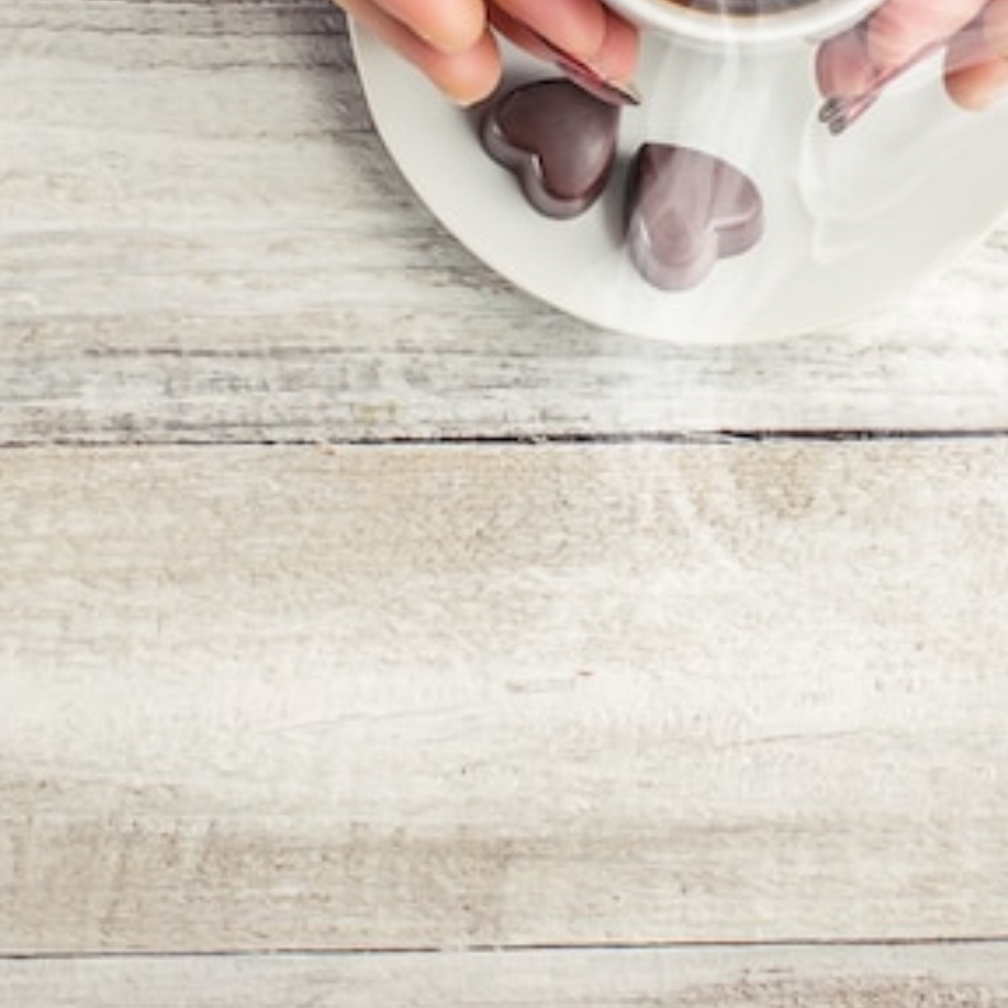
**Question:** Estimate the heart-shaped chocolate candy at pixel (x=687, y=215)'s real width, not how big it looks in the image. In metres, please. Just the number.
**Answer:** 0.03

